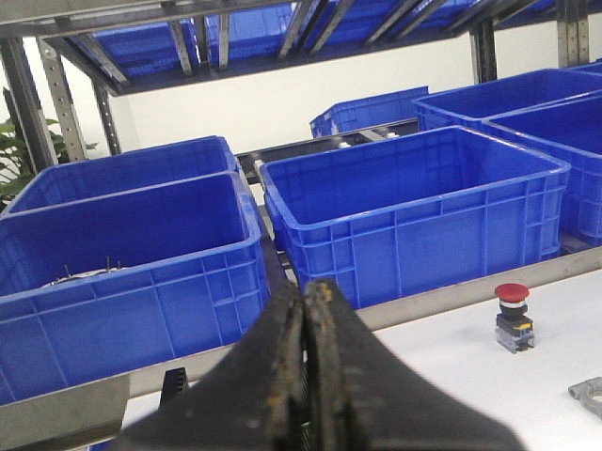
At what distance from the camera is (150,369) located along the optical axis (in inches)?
23.65

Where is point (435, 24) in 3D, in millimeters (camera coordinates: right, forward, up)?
(602, 2096, 815)

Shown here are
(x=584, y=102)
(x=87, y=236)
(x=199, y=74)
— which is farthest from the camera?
(x=199, y=74)

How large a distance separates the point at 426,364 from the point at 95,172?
32.42 inches

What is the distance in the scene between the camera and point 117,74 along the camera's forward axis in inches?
67.91

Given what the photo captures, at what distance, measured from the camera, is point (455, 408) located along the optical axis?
0.197ft

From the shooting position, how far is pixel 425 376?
1.806 ft

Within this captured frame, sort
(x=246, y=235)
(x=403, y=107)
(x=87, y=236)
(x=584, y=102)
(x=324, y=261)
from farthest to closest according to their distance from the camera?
(x=403, y=107), (x=584, y=102), (x=87, y=236), (x=246, y=235), (x=324, y=261)

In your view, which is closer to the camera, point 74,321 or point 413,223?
point 74,321

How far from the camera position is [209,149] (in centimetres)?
108.3

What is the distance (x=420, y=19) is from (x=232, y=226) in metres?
1.390

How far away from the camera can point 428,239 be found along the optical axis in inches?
25.26

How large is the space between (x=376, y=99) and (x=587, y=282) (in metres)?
1.162

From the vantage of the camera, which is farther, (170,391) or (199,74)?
(199,74)

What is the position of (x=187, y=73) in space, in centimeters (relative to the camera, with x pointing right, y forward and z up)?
(-46.7, 190.6, 54.3)

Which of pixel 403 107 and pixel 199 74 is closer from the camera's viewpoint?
pixel 403 107

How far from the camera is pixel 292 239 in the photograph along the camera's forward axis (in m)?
0.619

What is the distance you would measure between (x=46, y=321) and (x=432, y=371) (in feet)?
1.515

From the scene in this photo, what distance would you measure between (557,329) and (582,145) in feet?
1.838

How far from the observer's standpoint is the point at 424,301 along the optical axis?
664 mm

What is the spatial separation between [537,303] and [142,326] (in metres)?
0.535

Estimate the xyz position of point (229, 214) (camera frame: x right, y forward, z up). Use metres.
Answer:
(-0.136, 0.864, -0.016)

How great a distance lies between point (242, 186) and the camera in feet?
2.496
